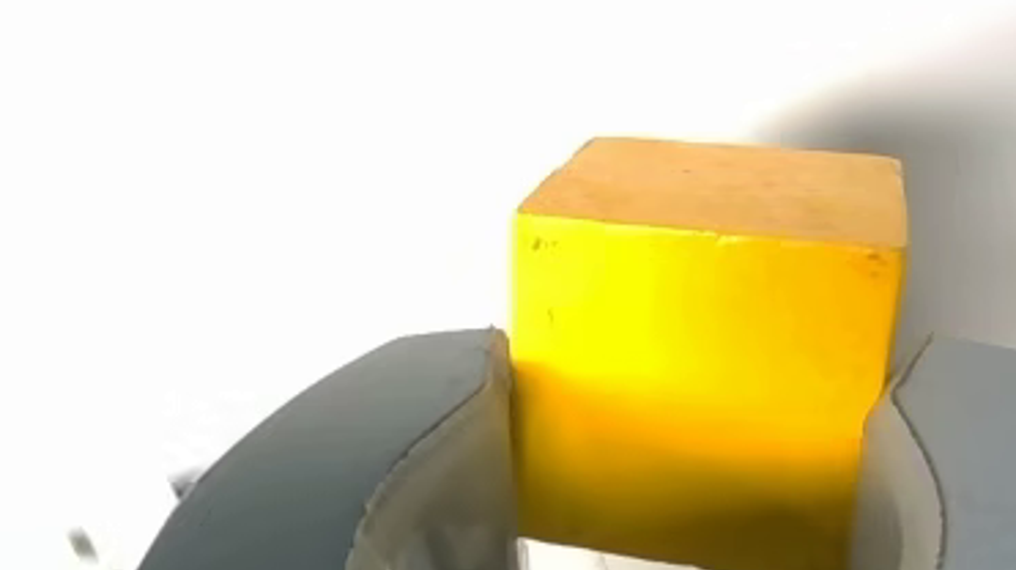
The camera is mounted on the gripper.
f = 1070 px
Operator: Tell me if the yellow cube at (713, 357) would slide into a 2.4 inches opening without touching the sides.
Robot: Yes
Operator: please estimate depth for the yellow cube at (713, 357)
Measure in inches. Round it.
Robot: 4 inches
